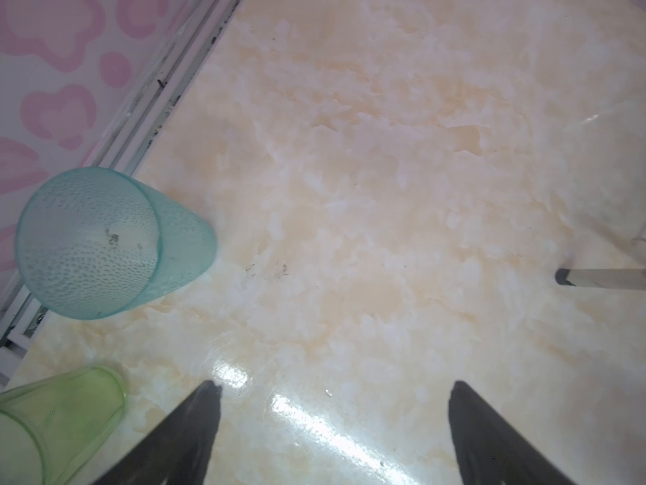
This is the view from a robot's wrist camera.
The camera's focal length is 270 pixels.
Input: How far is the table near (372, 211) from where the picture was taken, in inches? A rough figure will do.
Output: About 11in from the camera.
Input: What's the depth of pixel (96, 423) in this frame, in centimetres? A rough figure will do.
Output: Somewhere near 22cm.
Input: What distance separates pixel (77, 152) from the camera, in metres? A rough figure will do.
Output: The depth is 0.30m.
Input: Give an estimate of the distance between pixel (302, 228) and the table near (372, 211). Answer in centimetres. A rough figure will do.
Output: Just about 7cm.
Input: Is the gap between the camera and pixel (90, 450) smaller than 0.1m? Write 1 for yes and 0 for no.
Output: 0
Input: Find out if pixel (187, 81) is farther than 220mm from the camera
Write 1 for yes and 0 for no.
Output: 1
